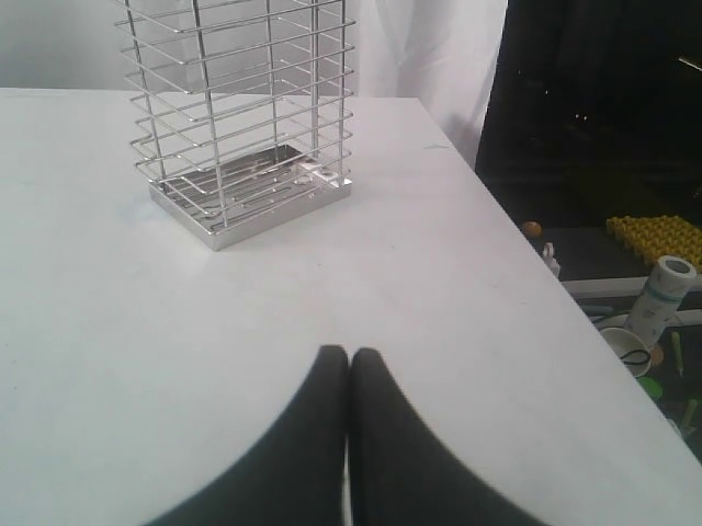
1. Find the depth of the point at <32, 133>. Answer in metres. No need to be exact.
0.57 metres
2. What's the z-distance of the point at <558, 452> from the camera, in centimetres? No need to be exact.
28 centimetres
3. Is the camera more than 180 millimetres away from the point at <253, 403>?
Yes
